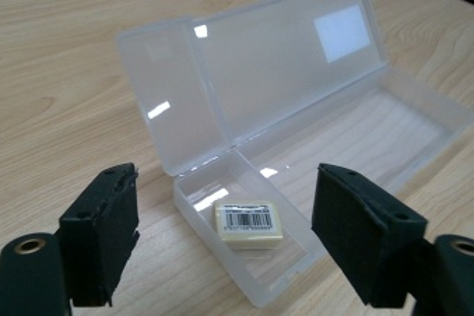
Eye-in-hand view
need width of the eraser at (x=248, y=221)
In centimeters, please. 3.2 cm.
